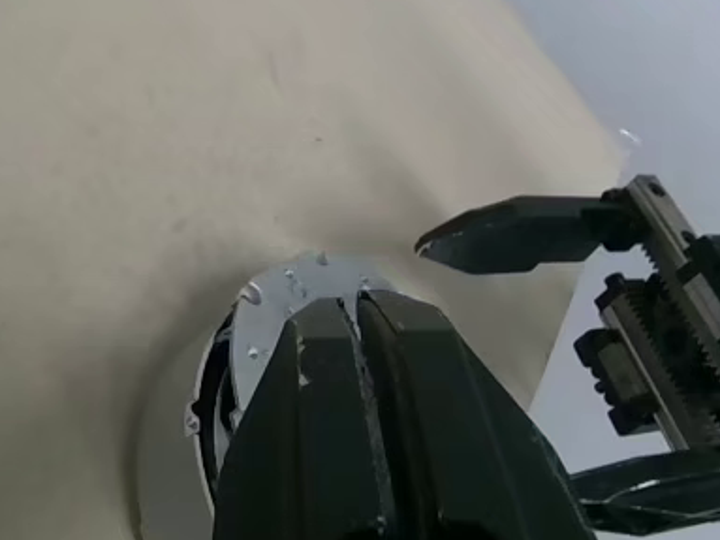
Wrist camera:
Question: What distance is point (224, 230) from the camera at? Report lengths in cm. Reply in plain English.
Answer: It's about 22.7 cm away.

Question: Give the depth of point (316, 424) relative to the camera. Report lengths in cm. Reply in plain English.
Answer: Close to 6.8 cm.

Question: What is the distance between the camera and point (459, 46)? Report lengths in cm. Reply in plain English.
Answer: About 47.8 cm from the camera.

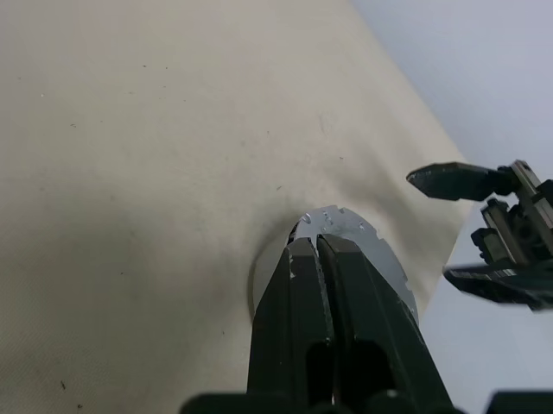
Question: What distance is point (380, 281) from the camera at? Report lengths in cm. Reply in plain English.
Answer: It's about 7.3 cm away.

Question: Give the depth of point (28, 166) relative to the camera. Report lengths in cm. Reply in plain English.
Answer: Close to 12.6 cm.

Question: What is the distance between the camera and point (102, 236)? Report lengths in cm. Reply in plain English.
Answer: About 13.3 cm from the camera.

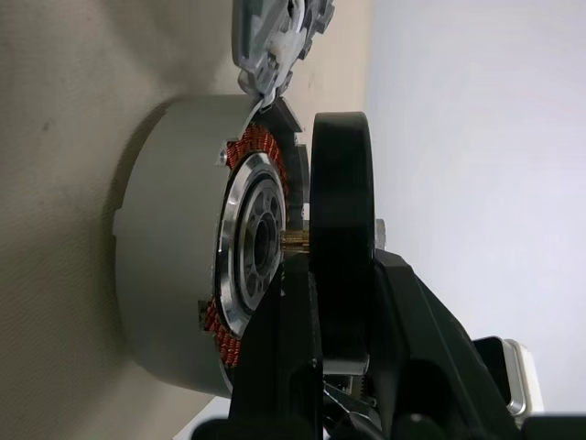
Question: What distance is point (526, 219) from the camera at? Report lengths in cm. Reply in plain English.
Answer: It's about 62.2 cm away.

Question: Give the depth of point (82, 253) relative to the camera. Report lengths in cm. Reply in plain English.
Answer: Close to 7.8 cm.

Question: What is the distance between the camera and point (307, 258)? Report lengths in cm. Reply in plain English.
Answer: About 9.0 cm from the camera.

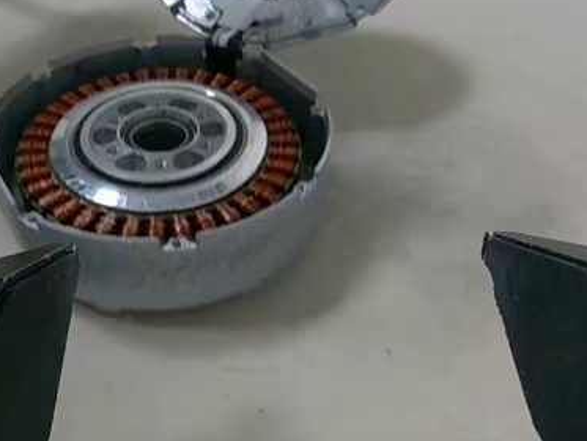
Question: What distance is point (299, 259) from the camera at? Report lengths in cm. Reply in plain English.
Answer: It's about 16.8 cm away.

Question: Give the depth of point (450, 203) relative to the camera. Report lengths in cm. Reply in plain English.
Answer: Close to 18.5 cm.

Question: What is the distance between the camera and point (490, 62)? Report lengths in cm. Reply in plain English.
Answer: About 23.8 cm from the camera.

